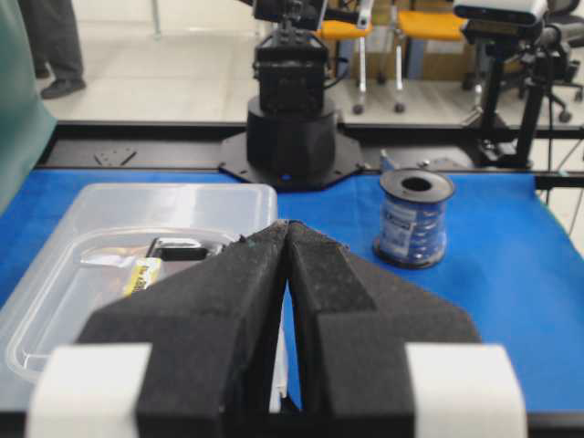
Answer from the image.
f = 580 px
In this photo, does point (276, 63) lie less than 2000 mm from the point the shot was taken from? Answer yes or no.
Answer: Yes
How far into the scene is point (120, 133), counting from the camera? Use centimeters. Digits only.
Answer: 90.9
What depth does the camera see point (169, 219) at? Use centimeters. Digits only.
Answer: 64.3
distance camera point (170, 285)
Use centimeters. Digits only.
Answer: 7.9
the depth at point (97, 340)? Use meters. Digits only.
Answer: 0.062
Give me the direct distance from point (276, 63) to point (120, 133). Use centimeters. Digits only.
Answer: 32.4
